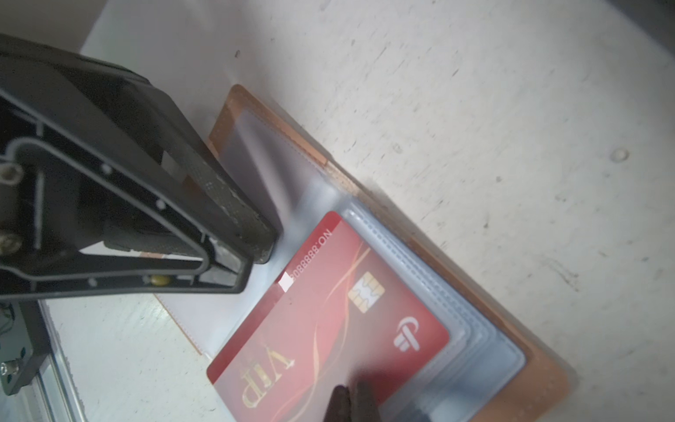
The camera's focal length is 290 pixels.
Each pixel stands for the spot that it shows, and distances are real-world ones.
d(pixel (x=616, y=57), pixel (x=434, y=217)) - 5.9 centimeters
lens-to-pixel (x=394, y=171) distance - 10.4 centimeters
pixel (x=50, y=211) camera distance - 9.0 centimeters
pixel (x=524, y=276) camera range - 8.7 centimeters
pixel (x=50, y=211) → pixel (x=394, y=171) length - 11.3 centimeters
